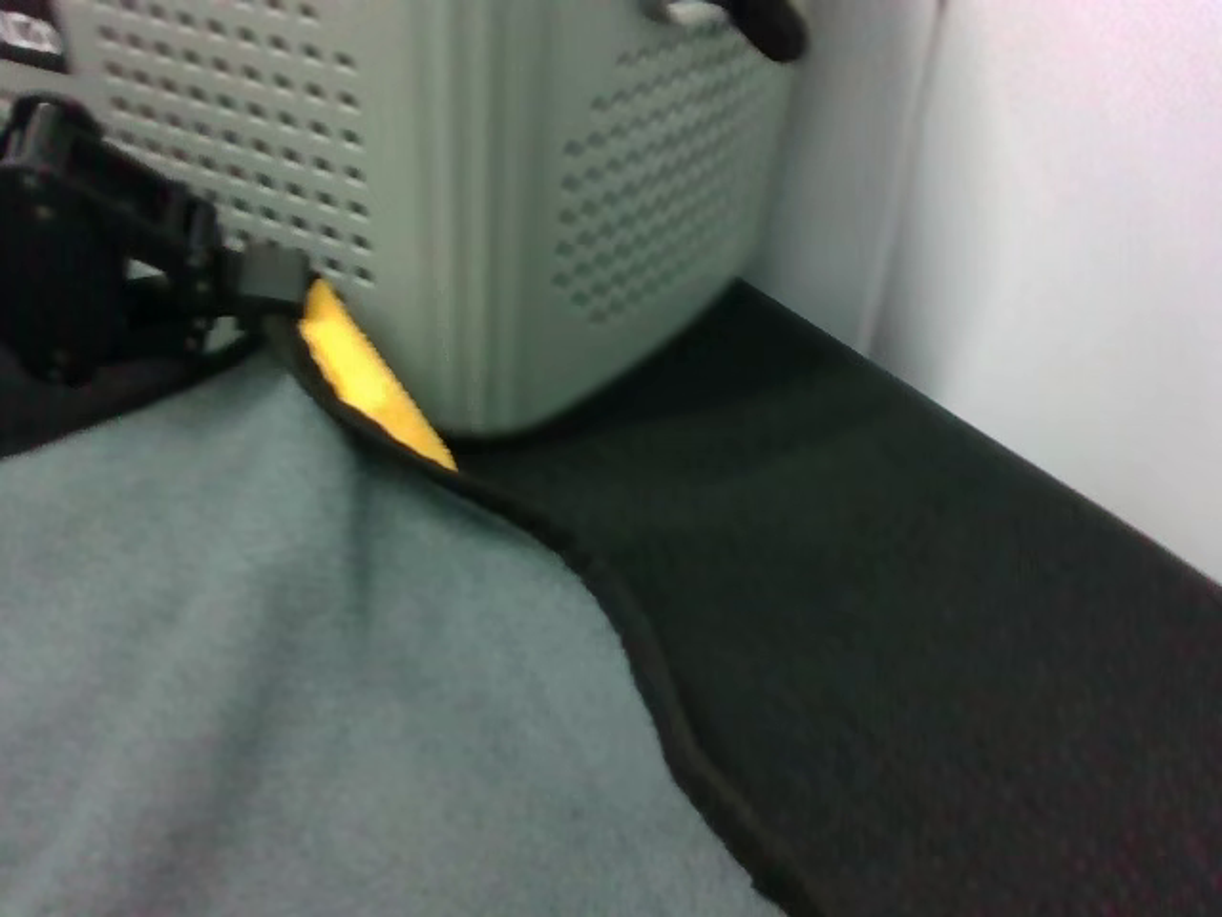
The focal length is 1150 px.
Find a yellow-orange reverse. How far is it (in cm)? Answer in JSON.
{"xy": [365, 383], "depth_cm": 32.9}
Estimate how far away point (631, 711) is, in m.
0.280
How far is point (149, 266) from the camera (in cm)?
31.5
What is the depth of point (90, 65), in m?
0.333
